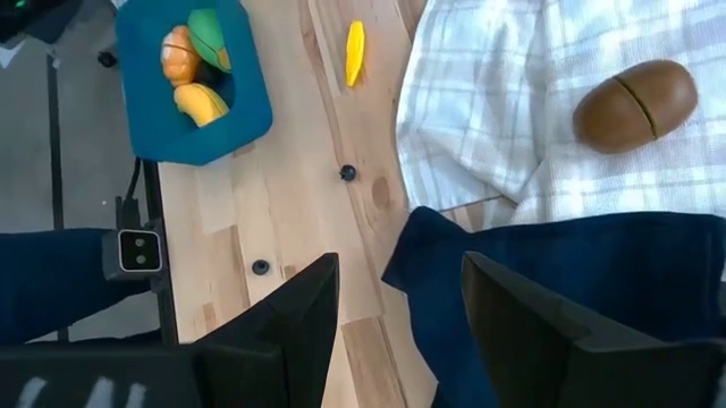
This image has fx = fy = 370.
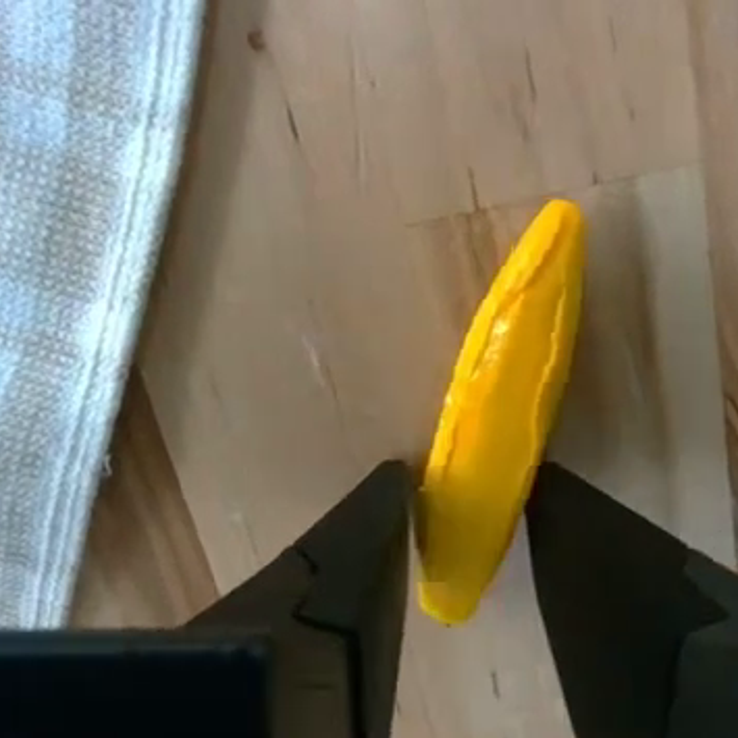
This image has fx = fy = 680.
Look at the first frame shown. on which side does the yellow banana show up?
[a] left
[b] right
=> a
